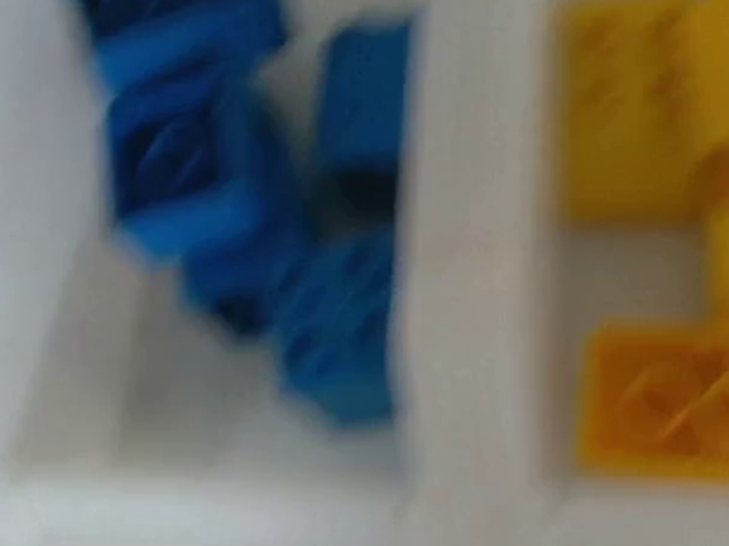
Query: How much farther from the viewer is the spot at pixel (588,3) than the spot at pixel (327,504)?
Result: 5.6 cm.
Query: What is the Euclidean distance between the spot at pixel (646,492) and the containers at (442,537)?
Result: 4.0 cm.
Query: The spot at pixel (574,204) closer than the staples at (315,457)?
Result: I can't find the staples in this picture.
